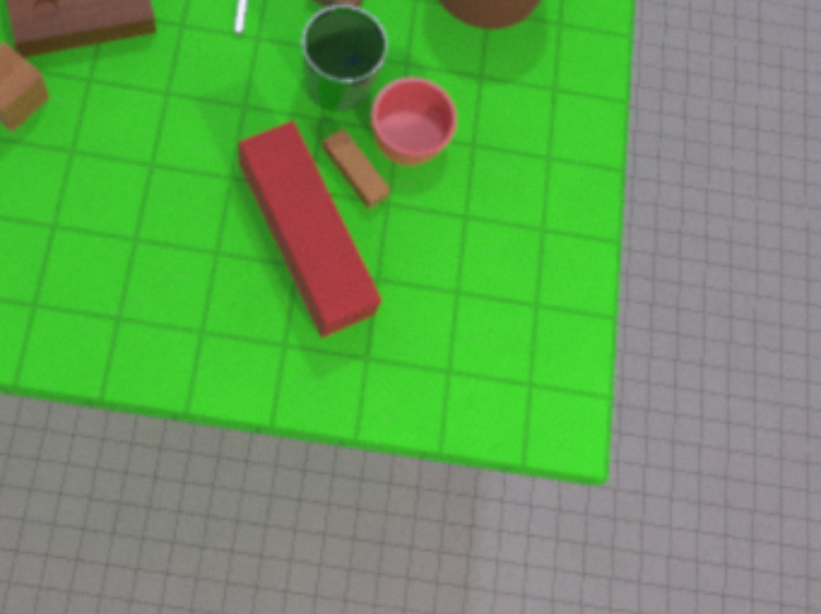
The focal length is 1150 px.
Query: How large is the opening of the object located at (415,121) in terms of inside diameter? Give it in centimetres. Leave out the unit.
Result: 5.0
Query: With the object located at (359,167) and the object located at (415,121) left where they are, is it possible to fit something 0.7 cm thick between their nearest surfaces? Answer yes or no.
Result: Yes
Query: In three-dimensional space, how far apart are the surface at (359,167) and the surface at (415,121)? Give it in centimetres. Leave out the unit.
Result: 5.4
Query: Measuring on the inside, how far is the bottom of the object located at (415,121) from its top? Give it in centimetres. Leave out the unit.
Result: 2.1
